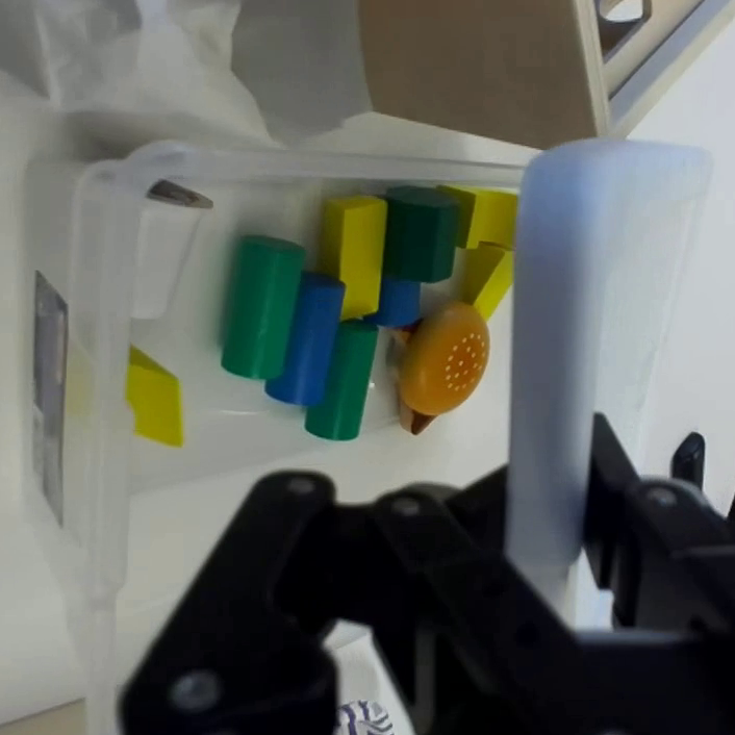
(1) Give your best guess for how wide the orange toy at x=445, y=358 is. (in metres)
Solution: Approximately 0.074 m.
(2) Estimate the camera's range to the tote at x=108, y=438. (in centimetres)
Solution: That's 26.7 cm.
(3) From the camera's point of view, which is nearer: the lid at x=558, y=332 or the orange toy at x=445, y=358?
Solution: Going with the lid.
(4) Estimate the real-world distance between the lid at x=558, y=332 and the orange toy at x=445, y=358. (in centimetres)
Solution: I get 33.5 cm.
